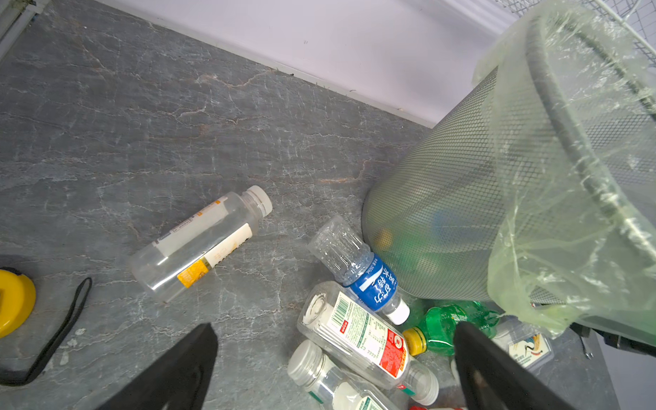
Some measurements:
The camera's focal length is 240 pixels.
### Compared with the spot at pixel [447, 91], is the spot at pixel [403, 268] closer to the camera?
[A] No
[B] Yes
B

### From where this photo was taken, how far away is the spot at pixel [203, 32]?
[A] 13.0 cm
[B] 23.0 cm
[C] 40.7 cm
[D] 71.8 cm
C

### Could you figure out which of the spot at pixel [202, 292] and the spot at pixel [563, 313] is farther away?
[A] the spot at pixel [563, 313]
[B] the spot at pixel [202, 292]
B

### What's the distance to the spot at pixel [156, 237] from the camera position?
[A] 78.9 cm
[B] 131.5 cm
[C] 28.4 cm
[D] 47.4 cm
C

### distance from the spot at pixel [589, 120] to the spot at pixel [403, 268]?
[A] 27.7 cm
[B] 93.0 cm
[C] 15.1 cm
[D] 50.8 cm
A

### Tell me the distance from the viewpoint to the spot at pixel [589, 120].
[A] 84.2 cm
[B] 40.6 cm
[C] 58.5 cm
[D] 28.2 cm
D

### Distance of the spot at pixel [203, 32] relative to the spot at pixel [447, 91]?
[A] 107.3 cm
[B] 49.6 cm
B

